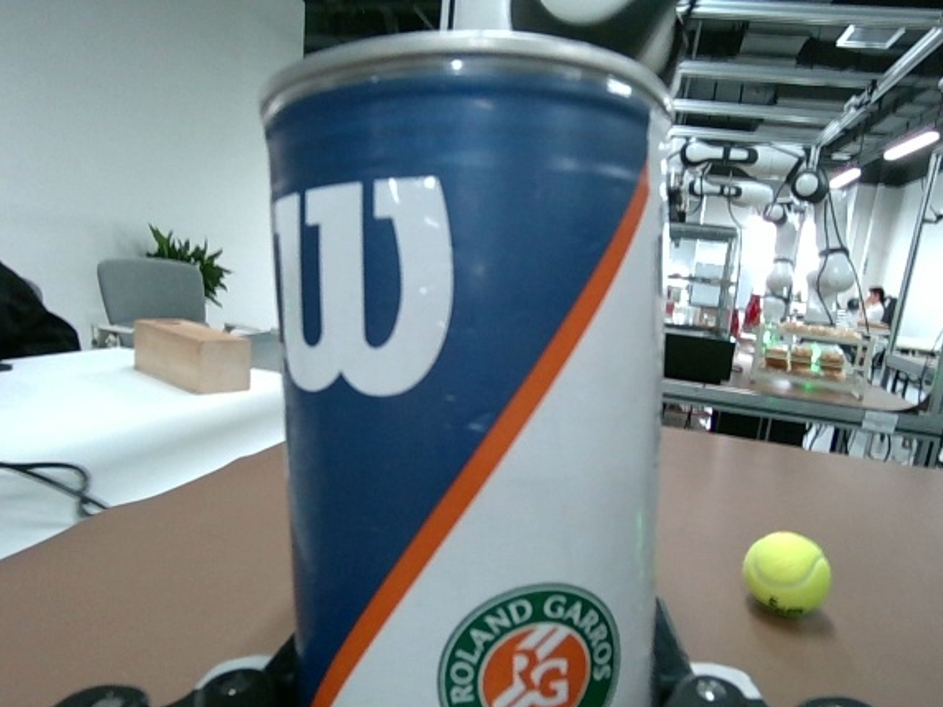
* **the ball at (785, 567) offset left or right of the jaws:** 0.216 metres to the right.
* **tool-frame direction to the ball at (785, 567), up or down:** Down.
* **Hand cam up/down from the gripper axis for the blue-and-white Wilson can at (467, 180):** Up.
